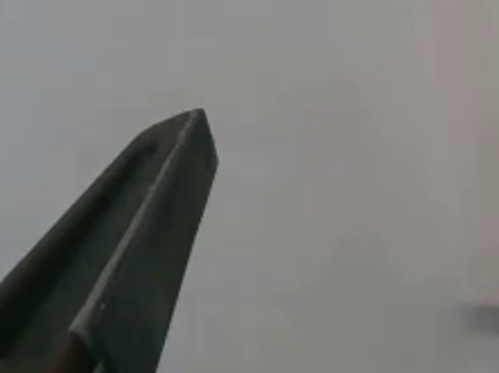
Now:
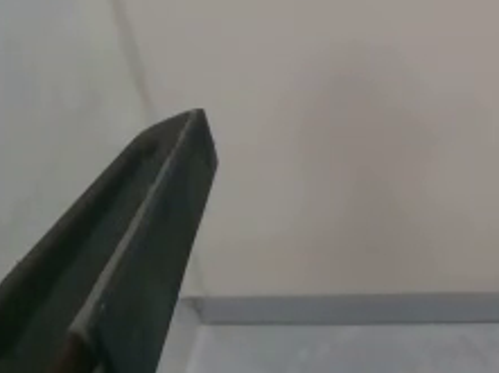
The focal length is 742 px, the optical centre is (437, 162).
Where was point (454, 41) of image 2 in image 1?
out of view
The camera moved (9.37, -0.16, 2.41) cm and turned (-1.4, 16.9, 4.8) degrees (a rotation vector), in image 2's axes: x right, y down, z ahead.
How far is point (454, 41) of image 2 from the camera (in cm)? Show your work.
Match in image 1: out of view, so can't triangulate
Estimated depth ~ 66.3 cm
